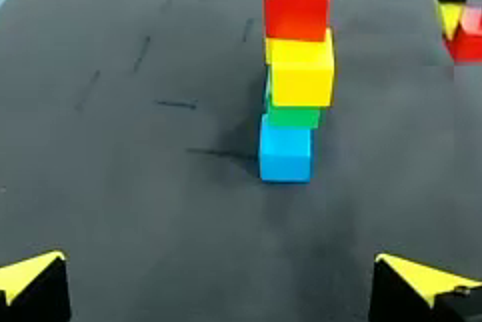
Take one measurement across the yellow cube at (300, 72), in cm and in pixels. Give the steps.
Actual size ~ 3.4 cm
Edge pixels: (300, 41), (300, 107)
Size in pixels = 107 - 41 = 66 px
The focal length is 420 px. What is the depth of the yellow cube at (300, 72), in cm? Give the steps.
Distance = focal length * actual size / size in pixels = 420 * 3.4 / 66 = 21.6 cm
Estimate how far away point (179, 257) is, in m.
0.237
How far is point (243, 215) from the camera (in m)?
0.250
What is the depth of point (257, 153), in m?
0.277
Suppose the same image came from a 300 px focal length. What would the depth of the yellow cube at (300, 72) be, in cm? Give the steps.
Distance = focal length * actual size / size in pixels = 300 * 3.4 / 66 = 15.5 cm
